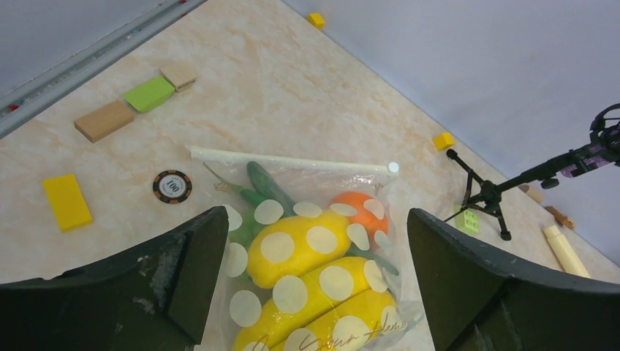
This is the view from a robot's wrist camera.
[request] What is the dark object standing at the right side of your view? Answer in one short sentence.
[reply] It is a small black tripod with a pole extending from it.
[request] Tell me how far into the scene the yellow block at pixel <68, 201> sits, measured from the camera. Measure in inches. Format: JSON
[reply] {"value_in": 11.2}
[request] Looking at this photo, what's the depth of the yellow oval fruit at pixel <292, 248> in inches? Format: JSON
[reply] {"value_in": 10.7}
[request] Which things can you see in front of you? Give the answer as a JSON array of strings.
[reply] ["clear bag with white polka dots", "yellow, orange and green items in the bag", "black tripod", "black and white round disc", "green block", "brown block", "tan block", "yellow blocks", "pale yellow stick", "metal rail", "gripper fingers"]
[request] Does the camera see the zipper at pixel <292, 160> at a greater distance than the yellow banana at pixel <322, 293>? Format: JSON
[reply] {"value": true}
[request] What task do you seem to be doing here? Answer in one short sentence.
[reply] I seem to be handling a clear polka-dot bag, perhaps to open, close or pick it up.
